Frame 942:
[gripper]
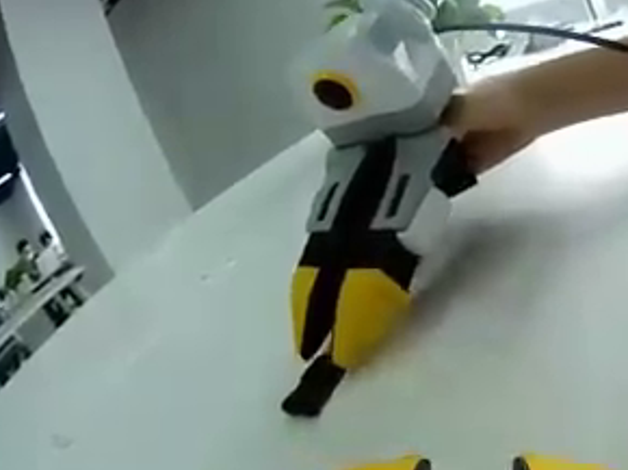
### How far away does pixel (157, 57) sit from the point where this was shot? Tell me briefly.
Around 305.7 cm.

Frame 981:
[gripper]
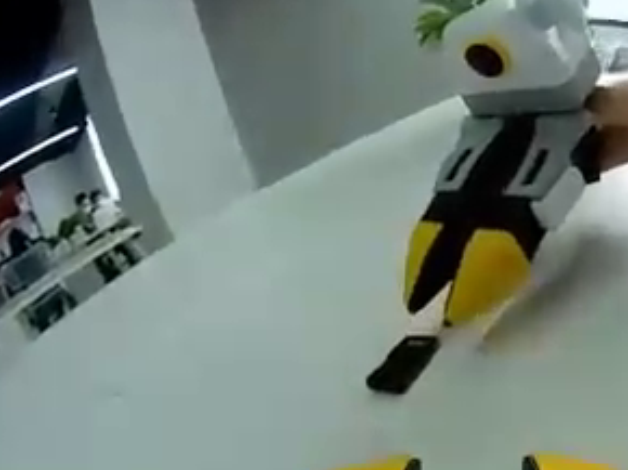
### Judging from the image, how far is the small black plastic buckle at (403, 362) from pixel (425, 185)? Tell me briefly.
I get 33.5 cm.

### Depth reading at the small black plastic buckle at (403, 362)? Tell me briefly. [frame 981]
The camera is 21.4 cm from the small black plastic buckle at (403, 362).

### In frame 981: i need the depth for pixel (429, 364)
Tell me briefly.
That's 20.4 cm.

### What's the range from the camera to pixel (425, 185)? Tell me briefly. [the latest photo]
Maybe 51.5 cm.

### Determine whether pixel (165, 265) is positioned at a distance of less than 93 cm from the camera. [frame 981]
yes

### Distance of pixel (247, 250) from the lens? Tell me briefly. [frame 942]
It's about 51.8 cm away.

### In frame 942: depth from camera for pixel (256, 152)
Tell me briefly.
About 305.7 cm from the camera.

